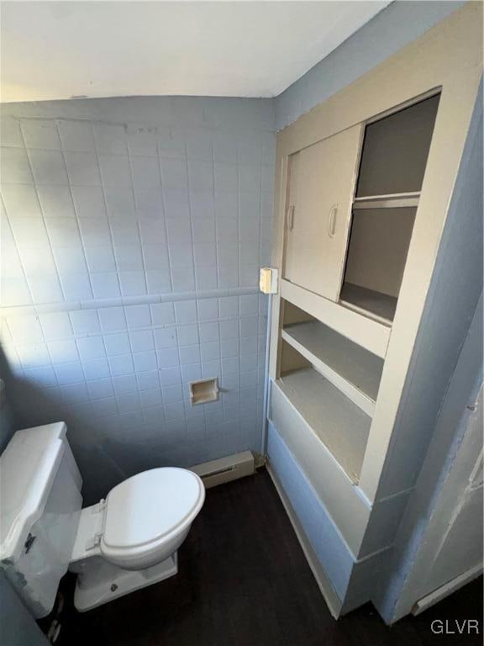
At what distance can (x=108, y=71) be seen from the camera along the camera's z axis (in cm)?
76

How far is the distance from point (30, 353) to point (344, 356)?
1.39 metres

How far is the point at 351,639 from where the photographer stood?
3.49 ft

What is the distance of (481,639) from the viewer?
3.45 feet

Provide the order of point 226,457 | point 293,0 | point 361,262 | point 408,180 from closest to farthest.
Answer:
point 293,0
point 408,180
point 361,262
point 226,457

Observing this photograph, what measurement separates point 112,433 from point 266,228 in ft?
4.45

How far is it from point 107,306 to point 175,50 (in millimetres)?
922

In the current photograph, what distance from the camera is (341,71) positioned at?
0.75 m

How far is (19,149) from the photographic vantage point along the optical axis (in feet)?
2.95

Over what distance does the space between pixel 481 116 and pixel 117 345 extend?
1.39 meters

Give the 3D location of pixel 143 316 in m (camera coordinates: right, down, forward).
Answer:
(-0.48, -0.03, 1.23)

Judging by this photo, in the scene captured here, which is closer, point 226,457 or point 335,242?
point 335,242

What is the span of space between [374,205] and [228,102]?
778 mm

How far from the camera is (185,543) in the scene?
1415mm

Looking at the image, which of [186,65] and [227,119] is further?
[227,119]

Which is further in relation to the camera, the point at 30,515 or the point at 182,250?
the point at 182,250

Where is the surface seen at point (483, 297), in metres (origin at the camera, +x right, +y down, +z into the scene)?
(0.61, -0.07, 0.65)

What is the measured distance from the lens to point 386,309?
86 centimetres

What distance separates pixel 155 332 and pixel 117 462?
82cm

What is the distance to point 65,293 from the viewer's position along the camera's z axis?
109 cm

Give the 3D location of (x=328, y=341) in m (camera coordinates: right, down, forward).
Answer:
(0.44, 0.10, 1.29)

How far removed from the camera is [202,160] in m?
1.09

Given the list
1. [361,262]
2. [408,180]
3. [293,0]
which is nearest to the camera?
[293,0]
